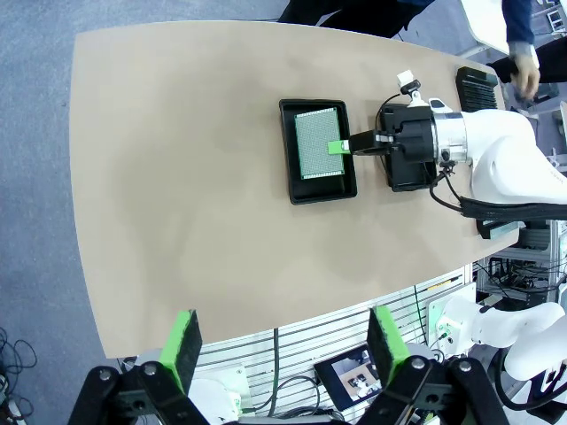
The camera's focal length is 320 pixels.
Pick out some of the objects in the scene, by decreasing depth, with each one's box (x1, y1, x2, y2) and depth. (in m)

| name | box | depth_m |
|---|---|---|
| black plastic tray | [380, 104, 437, 192] | 0.678 |
| black plastic tray | [279, 99, 357, 205] | 0.592 |

